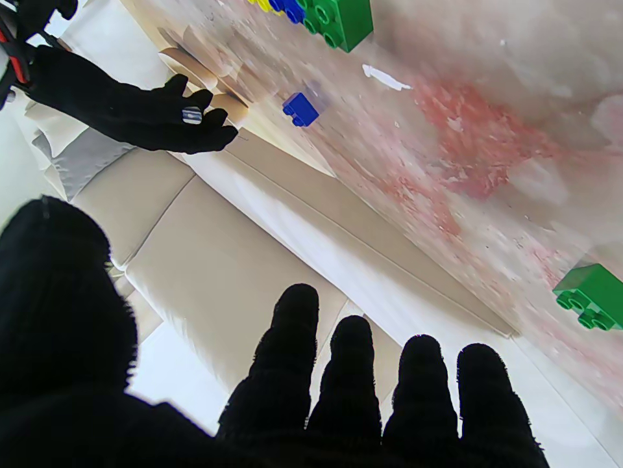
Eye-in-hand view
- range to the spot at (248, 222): 60.0 centimeters.
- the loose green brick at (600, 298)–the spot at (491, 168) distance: 9.2 centimeters.
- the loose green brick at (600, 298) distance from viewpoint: 18.5 centimeters.
